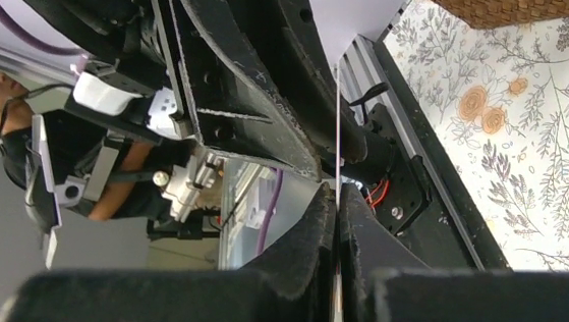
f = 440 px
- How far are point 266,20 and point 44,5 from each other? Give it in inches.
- Around 5.2 inches
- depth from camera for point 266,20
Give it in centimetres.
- Around 23.3 centimetres
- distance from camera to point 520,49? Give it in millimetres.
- Around 396 millimetres
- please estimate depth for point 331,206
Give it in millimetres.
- Around 118 millimetres
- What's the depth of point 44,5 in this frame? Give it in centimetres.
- Around 26.6 centimetres
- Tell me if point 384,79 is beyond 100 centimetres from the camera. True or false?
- False
